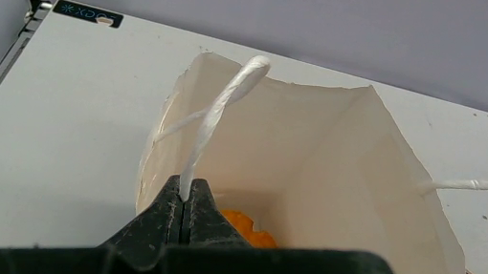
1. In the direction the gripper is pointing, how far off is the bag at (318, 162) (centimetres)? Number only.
10.0
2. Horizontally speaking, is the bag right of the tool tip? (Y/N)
Y.
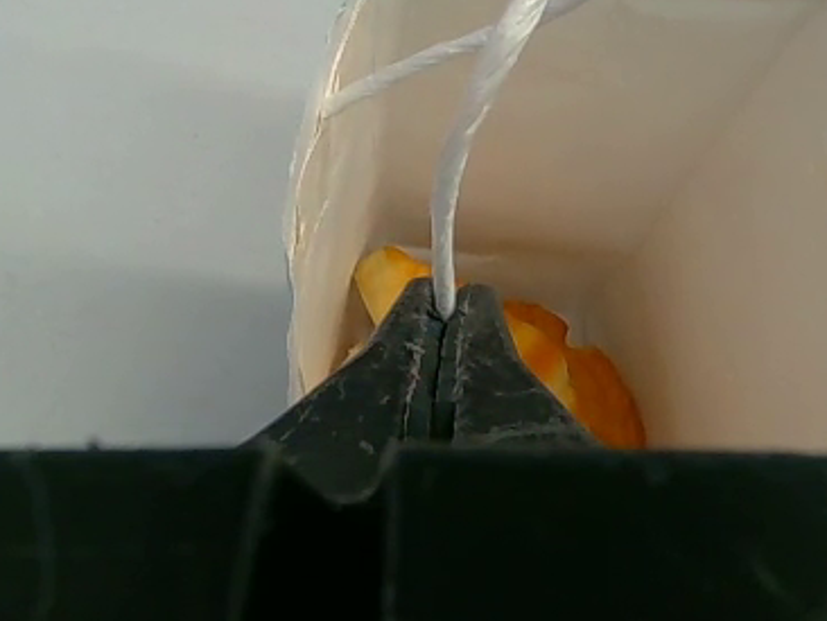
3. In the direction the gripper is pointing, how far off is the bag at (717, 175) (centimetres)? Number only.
11.8
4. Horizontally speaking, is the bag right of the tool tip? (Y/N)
Y.
